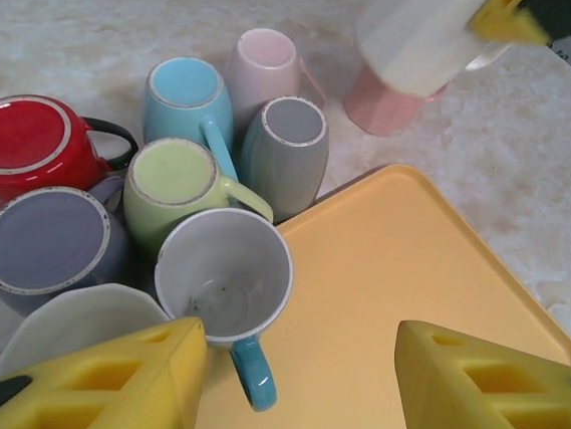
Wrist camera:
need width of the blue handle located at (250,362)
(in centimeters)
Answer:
1.8 cm.
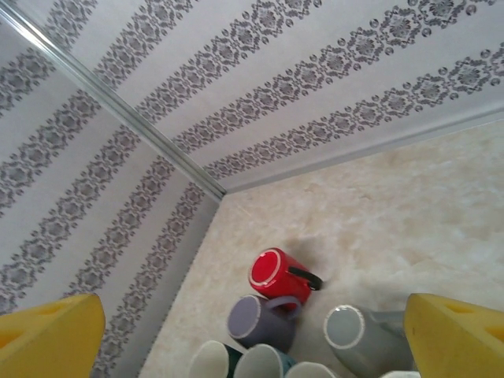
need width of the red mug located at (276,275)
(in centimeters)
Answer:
7.8 cm.
